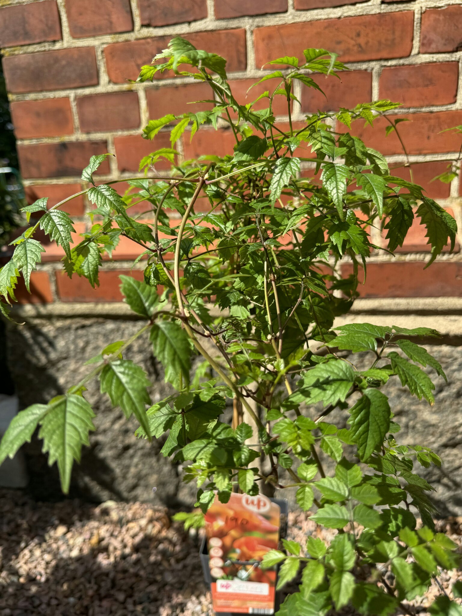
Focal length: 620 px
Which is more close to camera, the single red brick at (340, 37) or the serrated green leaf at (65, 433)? I'd say the serrated green leaf.
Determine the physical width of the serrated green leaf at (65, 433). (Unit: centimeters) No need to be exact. 4 cm or so.
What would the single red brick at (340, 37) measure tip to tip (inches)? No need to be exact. I'd say 9 in.
